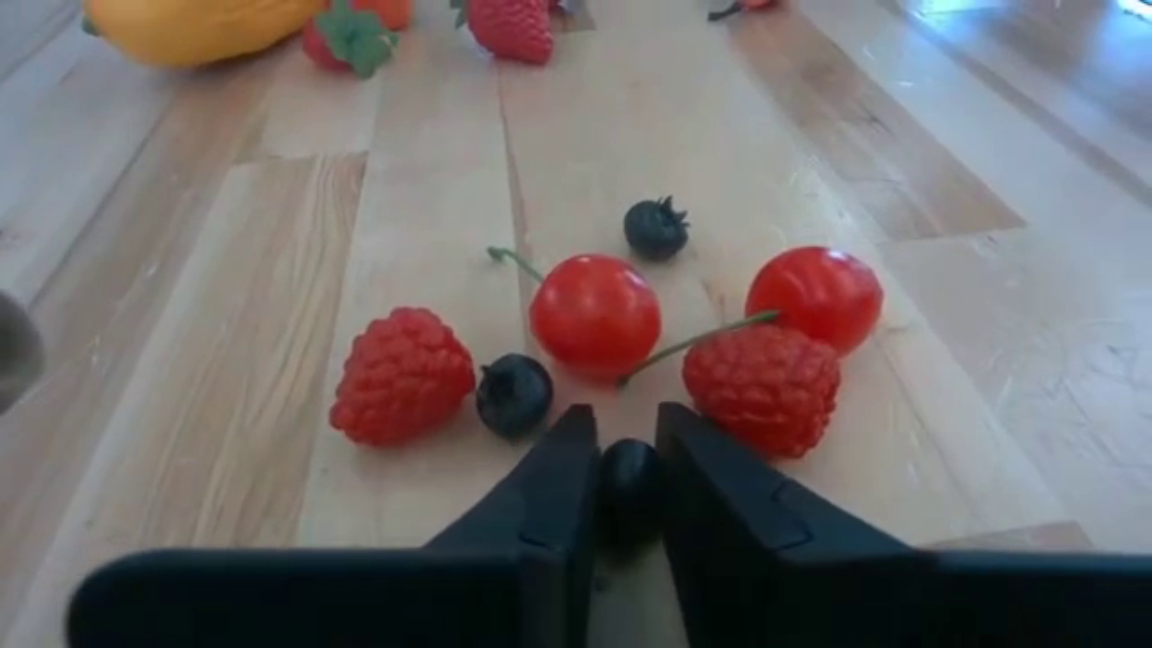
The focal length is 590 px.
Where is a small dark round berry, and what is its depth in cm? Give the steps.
Location: (513, 393)
Opposite edges: (503, 437), (525, 355)
Apparent span = √((525 - 503)² + (437 - 355)²) = 85 px
Physical span ≈ 1.6 cm
Depth = focal length · physical span / apparent span = 590 · 1.6 / 85 = 11.1 cm
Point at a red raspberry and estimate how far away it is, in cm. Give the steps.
Location: (405, 386)
Opposite edges: (346, 434), (450, 330)
Apparent span = √((450 - 346)² + (434 - 330)²) = 147 px
Physical span ≈ 2.7 cm
Depth = focal length · physical span / apparent span = 590 · 2.7 / 147 = 10.8 cm
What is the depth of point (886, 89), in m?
0.202
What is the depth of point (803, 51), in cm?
22.3
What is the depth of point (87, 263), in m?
0.155
